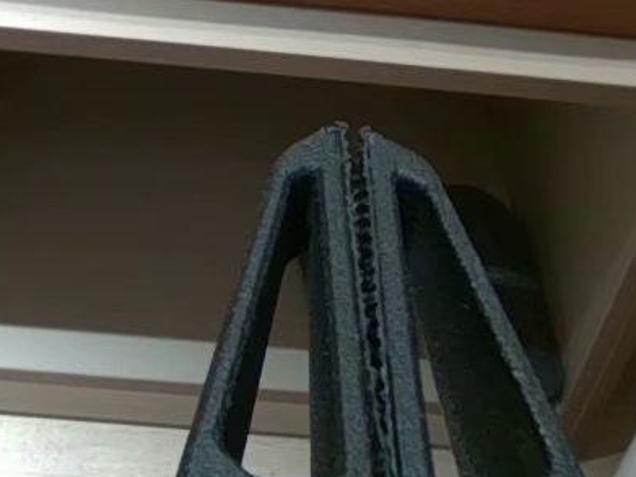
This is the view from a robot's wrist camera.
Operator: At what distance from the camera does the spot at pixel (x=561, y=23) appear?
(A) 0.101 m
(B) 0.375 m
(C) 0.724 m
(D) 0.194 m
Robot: C
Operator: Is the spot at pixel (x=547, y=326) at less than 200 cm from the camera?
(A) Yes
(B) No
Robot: A
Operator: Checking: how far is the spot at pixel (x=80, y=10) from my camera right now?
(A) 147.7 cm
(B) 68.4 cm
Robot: B
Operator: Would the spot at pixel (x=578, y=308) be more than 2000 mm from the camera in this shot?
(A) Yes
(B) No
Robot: B
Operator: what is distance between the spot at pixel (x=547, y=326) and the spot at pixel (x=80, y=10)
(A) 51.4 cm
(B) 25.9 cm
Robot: A
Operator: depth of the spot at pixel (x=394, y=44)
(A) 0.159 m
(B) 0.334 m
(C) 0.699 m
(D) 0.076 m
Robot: C
